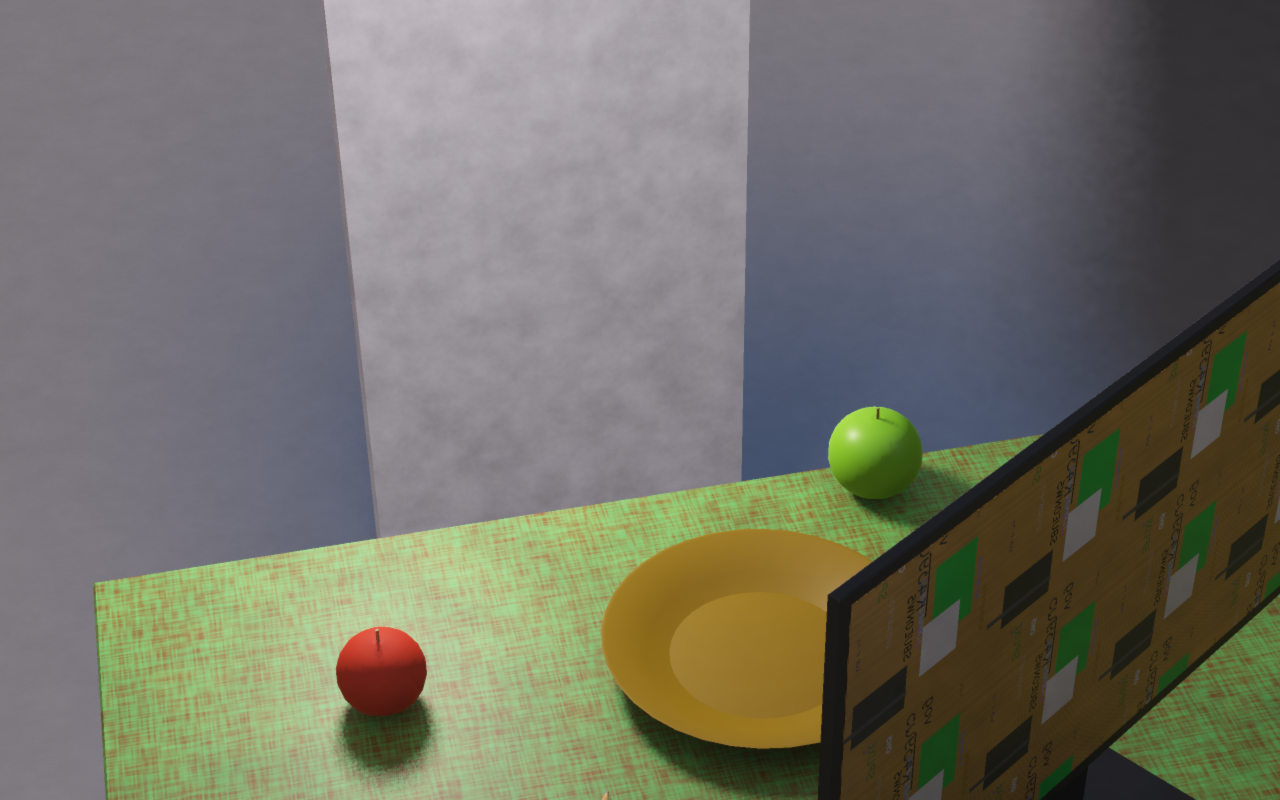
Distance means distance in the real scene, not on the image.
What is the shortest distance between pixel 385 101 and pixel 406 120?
3.6cm

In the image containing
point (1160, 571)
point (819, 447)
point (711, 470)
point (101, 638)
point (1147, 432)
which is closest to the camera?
point (1147, 432)

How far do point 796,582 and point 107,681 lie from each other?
1.712 ft

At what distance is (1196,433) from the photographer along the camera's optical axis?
137.4 cm

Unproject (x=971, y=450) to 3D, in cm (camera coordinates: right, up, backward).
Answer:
(27.5, -4.2, -189.2)

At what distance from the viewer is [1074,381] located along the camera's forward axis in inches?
139.15

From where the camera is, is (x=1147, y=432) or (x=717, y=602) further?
(x=717, y=602)

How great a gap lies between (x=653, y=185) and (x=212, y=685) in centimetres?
122.8

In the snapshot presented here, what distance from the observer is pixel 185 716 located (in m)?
1.654

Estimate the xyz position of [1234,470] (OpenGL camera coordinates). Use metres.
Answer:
(0.376, -0.045, -1.443)

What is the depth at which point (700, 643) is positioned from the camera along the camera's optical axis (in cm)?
170.3

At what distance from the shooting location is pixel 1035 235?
3.868 metres

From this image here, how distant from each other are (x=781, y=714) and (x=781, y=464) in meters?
1.745

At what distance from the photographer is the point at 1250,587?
5.100 ft

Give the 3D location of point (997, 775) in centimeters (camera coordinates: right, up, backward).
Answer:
(21.5, -22.6, -137.2)

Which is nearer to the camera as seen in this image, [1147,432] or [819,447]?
[1147,432]

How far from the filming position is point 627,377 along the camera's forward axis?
9.607 ft

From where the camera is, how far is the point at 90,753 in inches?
115.05

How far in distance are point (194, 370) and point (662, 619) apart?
2013mm

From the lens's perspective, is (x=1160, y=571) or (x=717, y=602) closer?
(x=1160, y=571)

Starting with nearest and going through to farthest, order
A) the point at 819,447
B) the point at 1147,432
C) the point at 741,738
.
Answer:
1. the point at 1147,432
2. the point at 741,738
3. the point at 819,447

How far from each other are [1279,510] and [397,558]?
67.4 centimetres

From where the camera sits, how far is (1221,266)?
378.5 cm
